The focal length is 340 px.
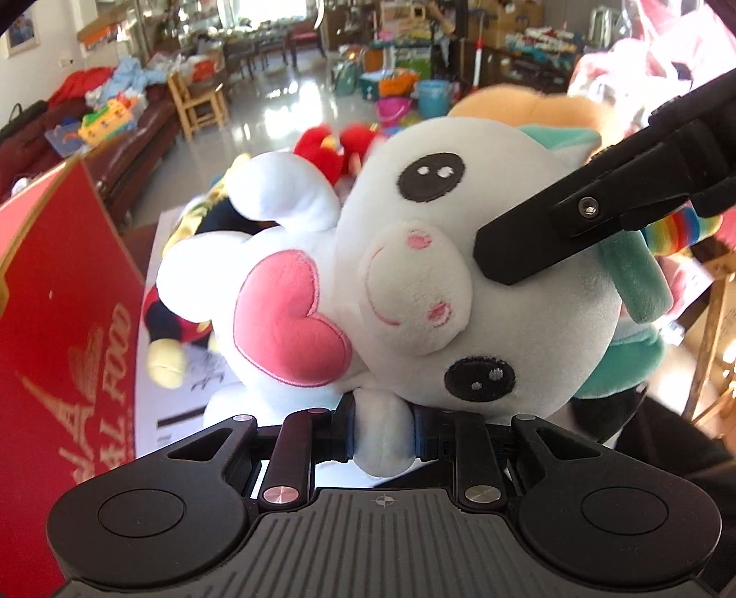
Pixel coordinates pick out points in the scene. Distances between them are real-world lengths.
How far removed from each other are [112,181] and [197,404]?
53.74 inches

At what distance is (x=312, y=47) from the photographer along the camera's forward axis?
3.80m

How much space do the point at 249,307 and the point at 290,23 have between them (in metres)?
5.36

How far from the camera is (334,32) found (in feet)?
11.76

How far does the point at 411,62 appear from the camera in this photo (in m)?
2.28

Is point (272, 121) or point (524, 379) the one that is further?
point (272, 121)

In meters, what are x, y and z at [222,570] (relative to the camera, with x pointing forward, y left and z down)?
(0.039, 0.025, 0.041)

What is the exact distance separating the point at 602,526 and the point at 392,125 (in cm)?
207.4

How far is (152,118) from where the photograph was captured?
58.03 inches

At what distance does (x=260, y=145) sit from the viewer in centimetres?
187.6

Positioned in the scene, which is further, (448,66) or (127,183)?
(448,66)

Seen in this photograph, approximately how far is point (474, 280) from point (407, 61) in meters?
3.00

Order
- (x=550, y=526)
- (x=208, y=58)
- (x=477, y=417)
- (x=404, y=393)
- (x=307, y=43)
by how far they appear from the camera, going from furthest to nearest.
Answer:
(x=307, y=43) → (x=208, y=58) → (x=404, y=393) → (x=477, y=417) → (x=550, y=526)

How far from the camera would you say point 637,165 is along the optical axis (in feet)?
0.20

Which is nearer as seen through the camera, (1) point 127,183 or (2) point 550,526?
(2) point 550,526

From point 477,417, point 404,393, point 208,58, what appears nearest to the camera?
point 477,417

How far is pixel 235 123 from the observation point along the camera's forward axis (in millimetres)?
2222

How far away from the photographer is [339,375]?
120 mm

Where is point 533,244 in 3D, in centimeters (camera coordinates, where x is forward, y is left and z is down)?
(8.8, -4.2, -1.9)

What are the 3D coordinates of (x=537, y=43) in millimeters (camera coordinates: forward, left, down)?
(1369, -889, -1536)

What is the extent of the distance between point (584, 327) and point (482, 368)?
38mm

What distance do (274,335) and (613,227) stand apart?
11.3 centimetres

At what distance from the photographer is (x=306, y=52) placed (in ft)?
12.46
